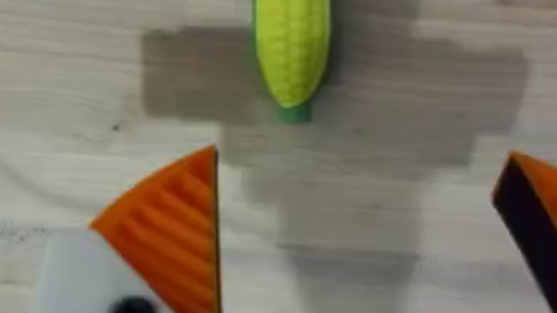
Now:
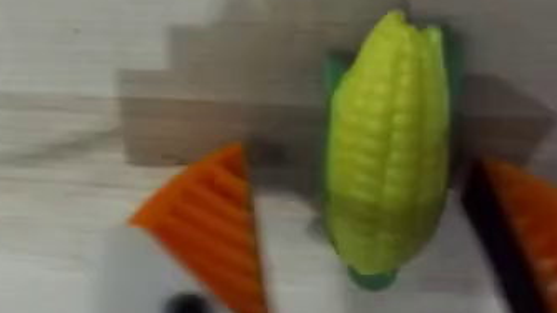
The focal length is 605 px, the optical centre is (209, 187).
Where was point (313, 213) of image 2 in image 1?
[254, 99]
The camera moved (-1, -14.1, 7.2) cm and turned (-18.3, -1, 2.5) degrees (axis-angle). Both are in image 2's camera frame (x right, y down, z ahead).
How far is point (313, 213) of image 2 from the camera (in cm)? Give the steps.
Same point in image 1: (254, 99)
Lens distortion: small
With the camera's turn undone = (254, 99) rotated by (18.3, 1, -2.5) degrees = (261, -118)
Shift in y = -118 - 213 = -331 px
Pixels from centre = -118 - 187 = -305 px
Depth = (focal length * move down - pixels from centre * move ahead) / shift = (605 * (-14.1) - (-305) * 7.2) / (-331) = (-8530.5 - (-2196)) / (-331) = -6334.5 / (-331) = 19.1 cm
